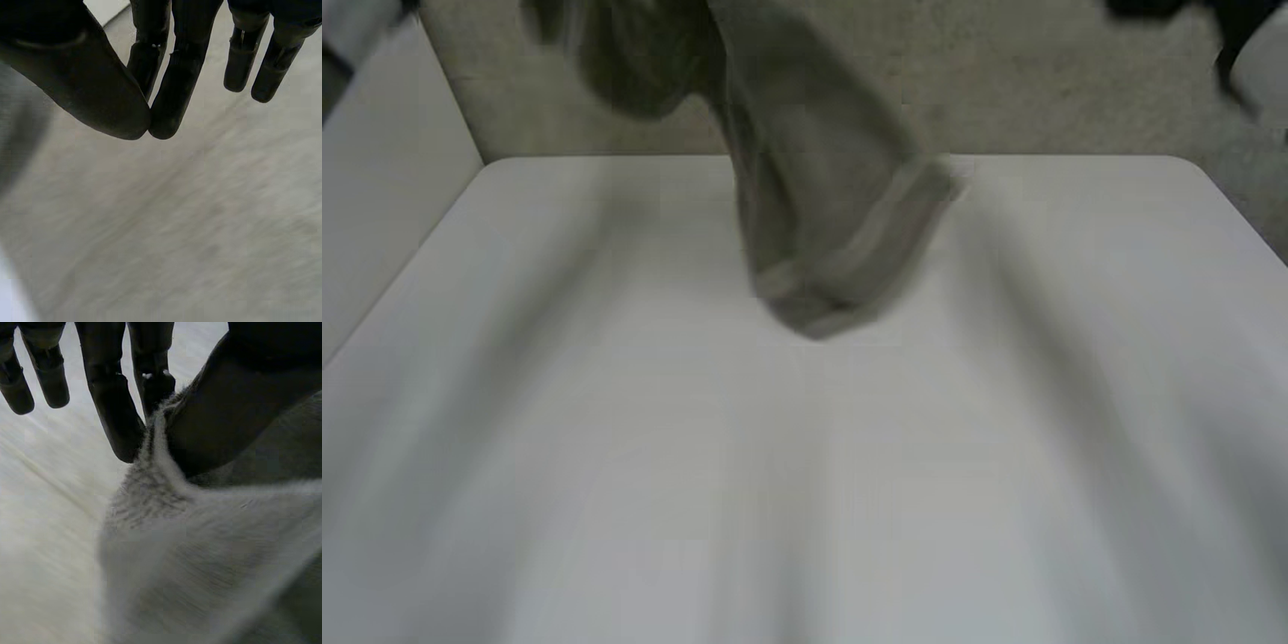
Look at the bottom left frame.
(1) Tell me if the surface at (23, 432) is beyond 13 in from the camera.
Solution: yes
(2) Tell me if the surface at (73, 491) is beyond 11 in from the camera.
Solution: yes
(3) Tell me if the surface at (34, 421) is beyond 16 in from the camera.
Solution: yes
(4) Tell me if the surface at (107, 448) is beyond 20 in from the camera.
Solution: yes
